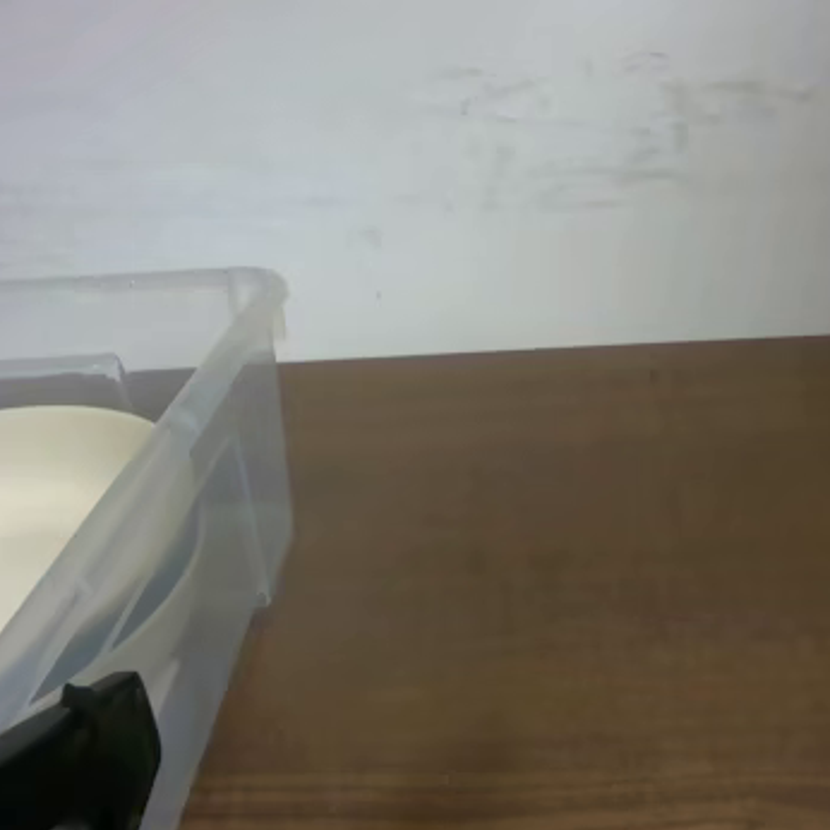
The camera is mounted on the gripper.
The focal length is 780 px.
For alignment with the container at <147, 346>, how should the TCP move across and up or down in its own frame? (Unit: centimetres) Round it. The alignment correction needed for the container at <147, 346> in the gripper's frame is 20 centimetres to the left and 5 centimetres down.
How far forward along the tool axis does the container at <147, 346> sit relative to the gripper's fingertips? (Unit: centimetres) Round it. Projected onto the approach axis, the distance from the fingertips to the container at <147, 346> comes to 30 centimetres.
